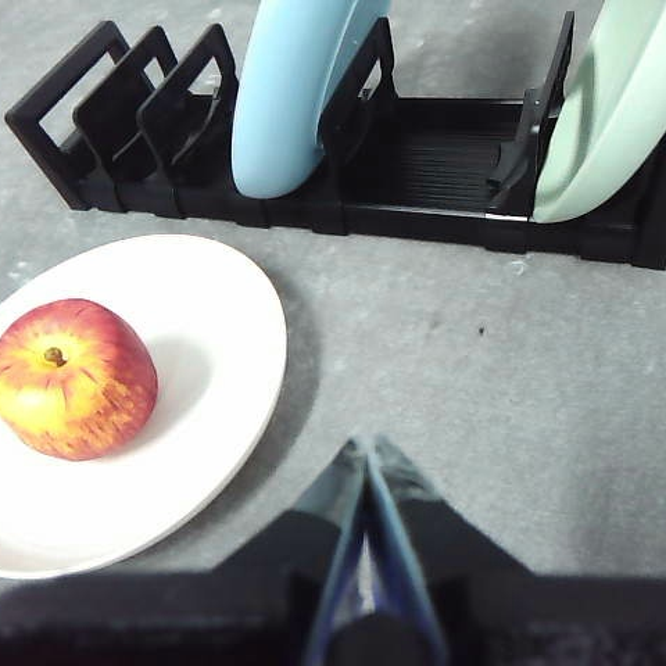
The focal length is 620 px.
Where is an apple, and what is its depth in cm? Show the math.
Pixel: (72, 379)
Edges: (14, 322), (132, 440)
Span in the image = √((132 - 14)² + (440 - 322)²) = 167 px
Actual span ≈ 7.5 cm
Distance from the camera = focal length · actual span / span in the image = 620 · 7.5 / 167 = 27.8 cm
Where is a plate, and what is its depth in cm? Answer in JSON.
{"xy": [211, 348], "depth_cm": 34.5}
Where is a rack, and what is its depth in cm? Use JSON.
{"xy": [412, 172], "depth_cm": 39.6}
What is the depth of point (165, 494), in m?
0.296
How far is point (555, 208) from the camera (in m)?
0.278
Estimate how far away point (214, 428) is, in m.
0.313
